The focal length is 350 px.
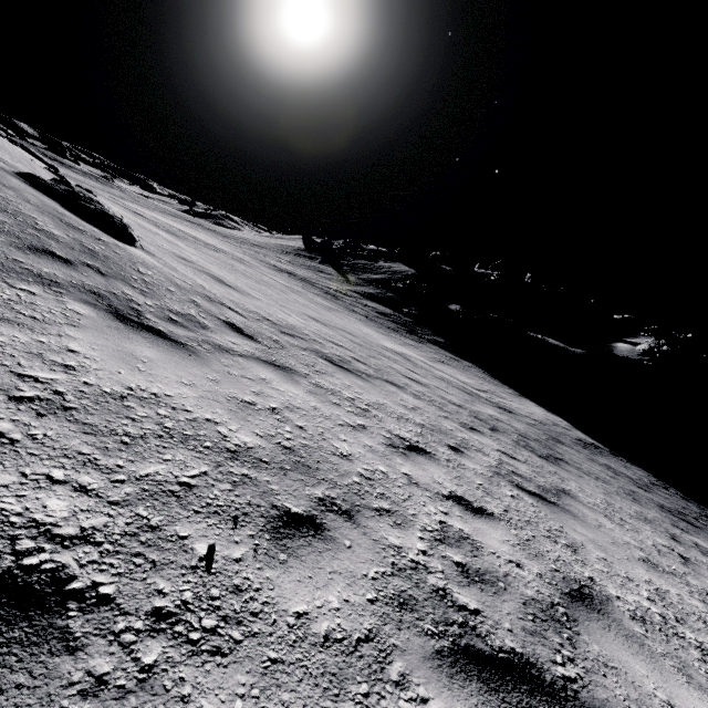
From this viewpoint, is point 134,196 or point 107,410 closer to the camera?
point 107,410

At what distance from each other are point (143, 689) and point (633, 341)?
4469 centimetres

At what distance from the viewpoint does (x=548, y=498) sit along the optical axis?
18.6 ft

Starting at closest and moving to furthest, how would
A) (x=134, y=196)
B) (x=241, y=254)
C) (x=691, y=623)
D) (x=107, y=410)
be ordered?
(x=107, y=410)
(x=691, y=623)
(x=241, y=254)
(x=134, y=196)

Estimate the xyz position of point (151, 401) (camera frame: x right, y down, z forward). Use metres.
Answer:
(-1.43, 0.33, 2.50)

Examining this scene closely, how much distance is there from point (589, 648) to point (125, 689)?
285 cm

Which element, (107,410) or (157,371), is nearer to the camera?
(107,410)

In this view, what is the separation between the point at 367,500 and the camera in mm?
2793

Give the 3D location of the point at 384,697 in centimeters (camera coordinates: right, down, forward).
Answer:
(12, 138, 142)

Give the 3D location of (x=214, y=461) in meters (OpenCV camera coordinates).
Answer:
(-0.89, 0.68, 2.25)

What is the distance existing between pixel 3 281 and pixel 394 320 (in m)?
25.9

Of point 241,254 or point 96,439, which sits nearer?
point 96,439

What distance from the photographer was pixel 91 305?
3.57 meters

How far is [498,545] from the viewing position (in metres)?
3.21

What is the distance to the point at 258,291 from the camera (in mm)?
12344

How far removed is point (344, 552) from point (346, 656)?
61 cm

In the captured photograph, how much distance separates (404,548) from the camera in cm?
246

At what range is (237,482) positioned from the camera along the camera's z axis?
2.18 meters

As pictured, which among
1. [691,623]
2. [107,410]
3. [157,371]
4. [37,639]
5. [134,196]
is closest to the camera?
[37,639]

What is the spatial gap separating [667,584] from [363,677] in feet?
17.3

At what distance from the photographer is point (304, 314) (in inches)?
500

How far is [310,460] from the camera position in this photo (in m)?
2.90

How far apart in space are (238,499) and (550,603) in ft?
8.28
